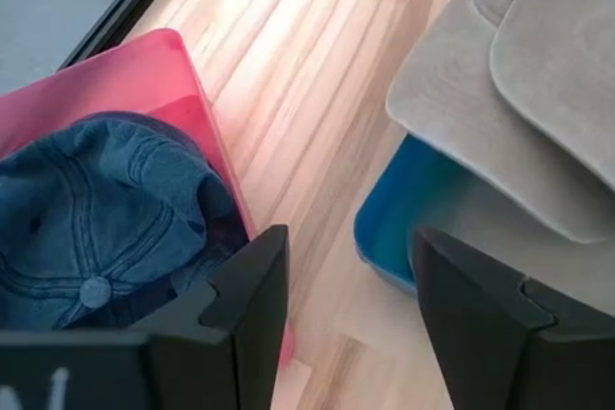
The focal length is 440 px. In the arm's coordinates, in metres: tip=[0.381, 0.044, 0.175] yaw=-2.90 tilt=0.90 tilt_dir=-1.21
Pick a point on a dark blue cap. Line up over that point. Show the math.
Dark blue cap: pixel (81, 242)
Where the gripper would land: (374, 356)
Error right in the image ≈ -0.170 m
Error up in the image ≈ 0.058 m
Image right, in the arm's axes = (cos(yaw), sin(yaw)) = (cos(-2.90), sin(-2.90)) = (-0.971, -0.239)
Image up, in the arm's axes = (-sin(yaw), cos(yaw)) = (0.239, -0.971)
Move = error right · image right + error up · image up = -0.170 · (-0.971, -0.239) + 0.058 · (0.239, -0.971) = (0.179, -0.016) m
Target = tip + move = (0.381, 0.044) + (0.179, -0.016) = (0.560, 0.028) m
Length of the move = √(0.179² + (-0.016)²) = 0.180 m
Already lined up (within 0.02 m)? 0.180 ≥ 0.02, so no
